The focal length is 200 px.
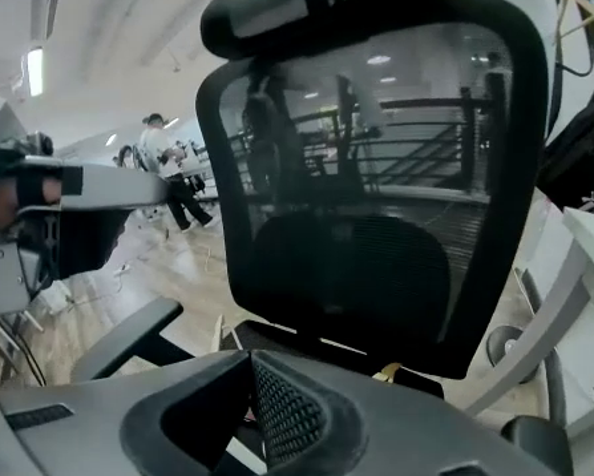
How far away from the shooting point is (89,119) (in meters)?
2.596

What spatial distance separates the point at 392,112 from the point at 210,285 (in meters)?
1.494

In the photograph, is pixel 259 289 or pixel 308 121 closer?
pixel 308 121

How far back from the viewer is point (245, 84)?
0.280m

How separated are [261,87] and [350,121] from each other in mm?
149

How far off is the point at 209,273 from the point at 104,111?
4806 mm

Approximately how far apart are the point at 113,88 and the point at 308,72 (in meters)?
5.567

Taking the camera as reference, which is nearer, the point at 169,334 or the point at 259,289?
the point at 259,289

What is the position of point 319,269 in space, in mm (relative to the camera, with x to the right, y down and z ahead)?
(36, 48, 318)

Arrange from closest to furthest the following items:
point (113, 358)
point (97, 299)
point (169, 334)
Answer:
point (113, 358) → point (169, 334) → point (97, 299)

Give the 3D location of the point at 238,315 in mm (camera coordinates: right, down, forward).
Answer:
(-336, 466, 1112)

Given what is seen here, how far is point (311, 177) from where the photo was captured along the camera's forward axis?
28.5 cm

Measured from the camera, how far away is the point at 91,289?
1477mm

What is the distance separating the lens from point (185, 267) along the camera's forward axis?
165.3 cm

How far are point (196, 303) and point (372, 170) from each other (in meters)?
1.371

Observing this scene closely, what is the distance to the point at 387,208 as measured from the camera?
9.92 inches

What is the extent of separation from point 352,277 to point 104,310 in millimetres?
2042

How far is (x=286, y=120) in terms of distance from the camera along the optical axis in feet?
0.906

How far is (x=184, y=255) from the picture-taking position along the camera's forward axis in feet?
6.077

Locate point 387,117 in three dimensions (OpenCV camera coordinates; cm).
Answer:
(11.2, -14.1, 22.3)

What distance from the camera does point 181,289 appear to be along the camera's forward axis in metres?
1.386

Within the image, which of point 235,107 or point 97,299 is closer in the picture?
point 235,107

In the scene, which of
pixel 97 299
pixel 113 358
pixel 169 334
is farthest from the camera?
pixel 97 299
